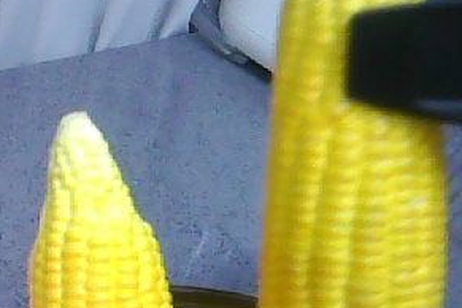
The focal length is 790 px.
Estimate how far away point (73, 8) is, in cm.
69.0
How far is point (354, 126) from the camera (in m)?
0.193
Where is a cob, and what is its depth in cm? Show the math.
Position in the image: (354, 259)
Edge pixels: (268, 182), (445, 194)
Apparent span = sqrt((445 - 268)**2 + (194 - 182)**2) = 177 px
Real span ~ 4.3 cm
Distance = focal length * real span / apparent span = 790 * 4.3 / 177 = 19.2 cm
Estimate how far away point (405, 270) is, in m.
0.195
